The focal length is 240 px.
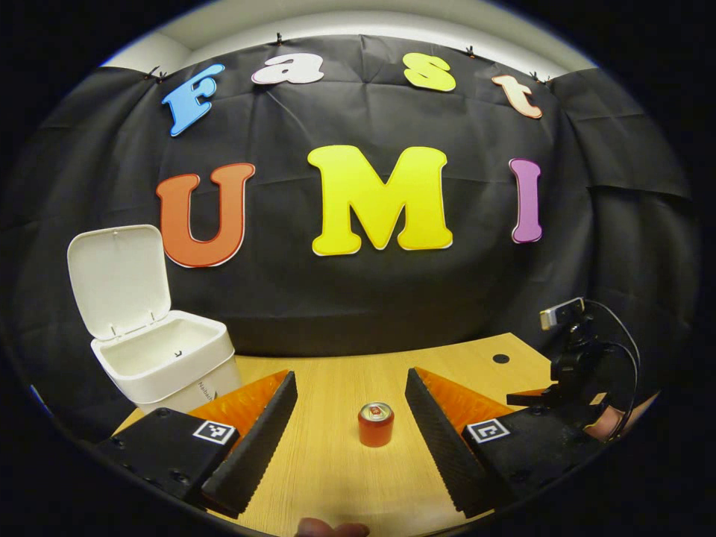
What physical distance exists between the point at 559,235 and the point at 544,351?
1.734ft

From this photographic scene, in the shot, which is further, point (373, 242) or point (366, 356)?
point (366, 356)

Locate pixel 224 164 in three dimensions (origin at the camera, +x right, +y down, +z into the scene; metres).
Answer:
(-0.349, -0.312, 0.499)

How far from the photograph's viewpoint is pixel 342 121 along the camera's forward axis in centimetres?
50.5

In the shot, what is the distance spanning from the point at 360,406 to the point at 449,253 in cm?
45.5

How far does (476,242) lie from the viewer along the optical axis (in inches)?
21.87

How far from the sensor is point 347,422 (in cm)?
38.4

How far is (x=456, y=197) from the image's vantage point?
0.541 metres

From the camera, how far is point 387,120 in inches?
20.20

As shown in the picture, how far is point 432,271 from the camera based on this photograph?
1.853 feet

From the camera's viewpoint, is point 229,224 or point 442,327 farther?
point 442,327

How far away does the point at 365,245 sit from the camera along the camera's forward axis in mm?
544

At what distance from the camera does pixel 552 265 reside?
1.998ft

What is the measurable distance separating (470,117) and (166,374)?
2.932 ft

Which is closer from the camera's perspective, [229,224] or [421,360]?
[229,224]

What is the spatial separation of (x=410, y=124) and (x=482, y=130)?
0.700 ft

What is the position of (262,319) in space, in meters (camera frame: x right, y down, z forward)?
(-0.242, 0.146, 0.556)

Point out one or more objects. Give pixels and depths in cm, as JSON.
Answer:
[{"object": "upright red metal pop can", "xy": [376, 424], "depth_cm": 29.3}]
